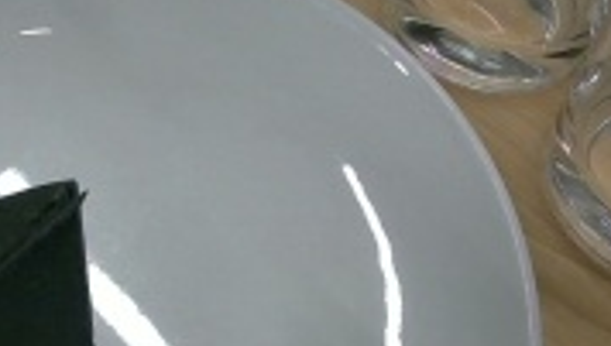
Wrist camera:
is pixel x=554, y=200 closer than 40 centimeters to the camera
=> Yes.
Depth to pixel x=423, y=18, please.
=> 20.9 centimeters.
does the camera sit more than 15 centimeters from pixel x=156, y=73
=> Yes.
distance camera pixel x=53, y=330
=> 8.1 centimeters.
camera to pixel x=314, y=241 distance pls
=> 16.8 centimeters.
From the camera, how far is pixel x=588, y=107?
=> 17.1 centimeters.
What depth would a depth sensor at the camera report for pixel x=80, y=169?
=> 17.6 centimeters.
